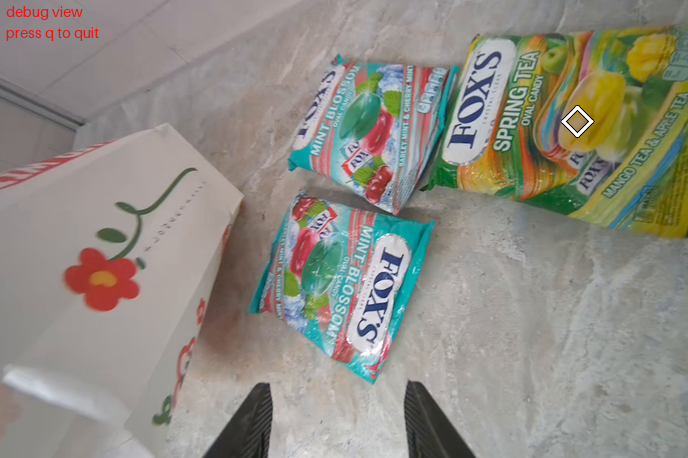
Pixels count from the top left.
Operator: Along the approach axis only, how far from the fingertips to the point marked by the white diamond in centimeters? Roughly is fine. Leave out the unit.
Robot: 14
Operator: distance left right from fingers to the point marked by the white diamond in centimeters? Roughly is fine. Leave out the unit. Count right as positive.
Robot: 17
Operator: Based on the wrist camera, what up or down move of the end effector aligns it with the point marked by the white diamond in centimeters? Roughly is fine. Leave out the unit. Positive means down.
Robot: -7
